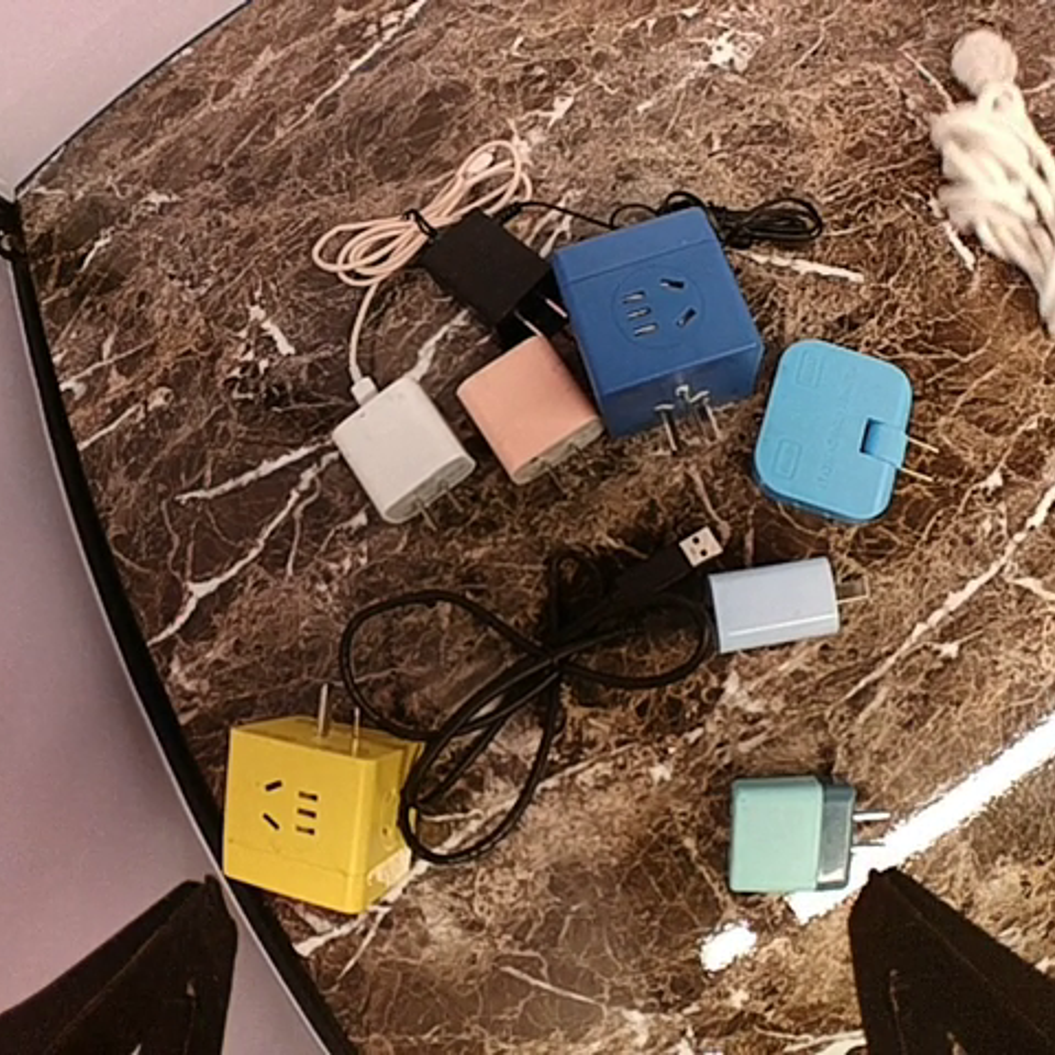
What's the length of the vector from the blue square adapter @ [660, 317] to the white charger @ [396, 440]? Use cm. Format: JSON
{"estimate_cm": 11.3}
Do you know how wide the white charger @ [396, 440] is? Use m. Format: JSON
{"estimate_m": 0.041}
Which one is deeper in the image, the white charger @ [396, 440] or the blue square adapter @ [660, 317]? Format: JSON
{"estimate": "white charger"}
